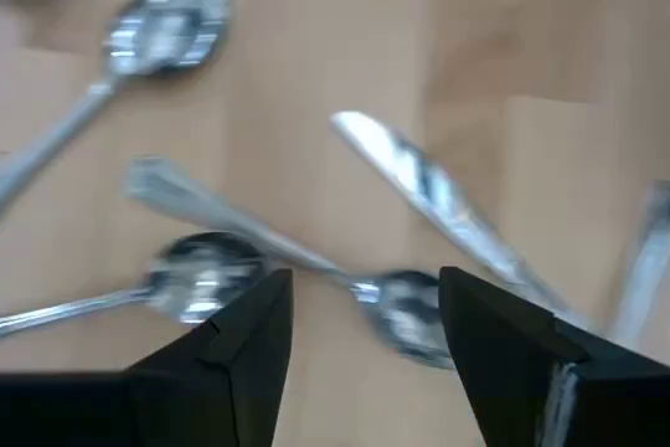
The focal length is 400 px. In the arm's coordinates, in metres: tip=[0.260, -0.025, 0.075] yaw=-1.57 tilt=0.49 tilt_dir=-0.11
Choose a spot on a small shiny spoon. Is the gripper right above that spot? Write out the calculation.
Small shiny spoon: pixel (396, 296)
Where the gripper would land: (341, 284)
Error right in the picture ≈ 0.026 m
Error up in the picture ≈ -0.006 m
Picture right, in the arm's axes = (cos(yaw), sin(yaw)) = (cos(-1.57), sin(-1.57)) = (0.001, -1.000)
Picture up, in the arm's axes = (-sin(yaw), cos(yaw)) = (1.000, 0.001)
Move = error right × picture right + error up × picture up = 0.026 × (0.001, -1.000) + (-0.006) × (1.000, 0.001) = (-0.006, -0.026) m
Target = tip + move = (0.260, -0.025) + (-0.006, -0.026) = (0.254, -0.051) m
Length of the move = √((-0.006)² + (-0.026)²) = 0.027 m
Lined up (within 0.02 m)? 0.027 ≥ 0.02, so no
